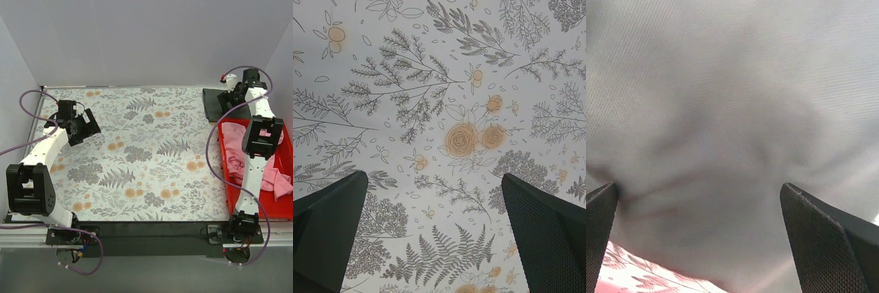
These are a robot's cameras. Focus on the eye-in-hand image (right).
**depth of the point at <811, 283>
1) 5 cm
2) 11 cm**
2) 11 cm

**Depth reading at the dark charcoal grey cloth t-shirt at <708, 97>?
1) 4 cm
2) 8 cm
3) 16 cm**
3) 16 cm

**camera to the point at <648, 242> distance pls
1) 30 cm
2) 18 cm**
2) 18 cm

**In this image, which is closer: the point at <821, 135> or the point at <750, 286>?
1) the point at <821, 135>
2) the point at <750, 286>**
1) the point at <821, 135>

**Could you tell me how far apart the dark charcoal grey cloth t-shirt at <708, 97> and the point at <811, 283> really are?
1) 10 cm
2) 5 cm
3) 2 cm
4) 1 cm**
1) 10 cm

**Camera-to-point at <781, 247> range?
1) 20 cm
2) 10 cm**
1) 20 cm

